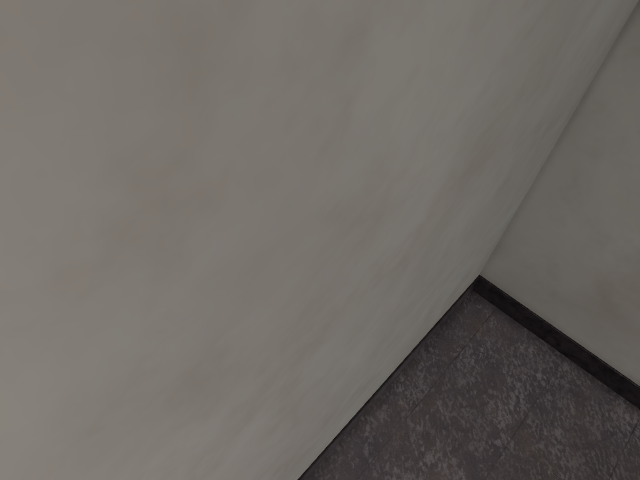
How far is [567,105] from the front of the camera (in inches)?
46.73

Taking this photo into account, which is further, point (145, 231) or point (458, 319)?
point (458, 319)

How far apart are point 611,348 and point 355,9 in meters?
1.75

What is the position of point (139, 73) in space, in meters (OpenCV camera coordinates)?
(-0.084, -0.078, 0.232)

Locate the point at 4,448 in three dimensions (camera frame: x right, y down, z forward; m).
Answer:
(-0.204, 0.135, 0.321)

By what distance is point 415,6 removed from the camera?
0.39 metres

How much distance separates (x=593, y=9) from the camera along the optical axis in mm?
825

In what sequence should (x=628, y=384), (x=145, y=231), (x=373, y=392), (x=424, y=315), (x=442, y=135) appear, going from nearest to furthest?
(x=145, y=231) < (x=442, y=135) < (x=424, y=315) < (x=373, y=392) < (x=628, y=384)

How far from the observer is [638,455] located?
1653 millimetres

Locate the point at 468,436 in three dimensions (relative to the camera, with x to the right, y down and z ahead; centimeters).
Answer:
(49.5, 65.5, 165.3)

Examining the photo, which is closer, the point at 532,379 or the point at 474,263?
the point at 474,263

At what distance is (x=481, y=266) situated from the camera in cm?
183.2

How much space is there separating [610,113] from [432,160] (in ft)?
2.89

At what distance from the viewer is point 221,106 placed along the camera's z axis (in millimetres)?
287

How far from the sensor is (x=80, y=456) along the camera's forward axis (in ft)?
1.32

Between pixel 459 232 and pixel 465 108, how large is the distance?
50.7cm

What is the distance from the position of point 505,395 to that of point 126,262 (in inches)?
67.83

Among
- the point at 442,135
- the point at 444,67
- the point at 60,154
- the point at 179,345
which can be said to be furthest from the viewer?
the point at 442,135

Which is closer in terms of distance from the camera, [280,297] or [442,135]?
[280,297]

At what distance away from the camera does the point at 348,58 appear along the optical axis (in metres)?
0.36

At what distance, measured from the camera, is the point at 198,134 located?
0.939ft

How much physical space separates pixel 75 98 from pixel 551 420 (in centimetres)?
187.0

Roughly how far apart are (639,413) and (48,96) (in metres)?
2.08
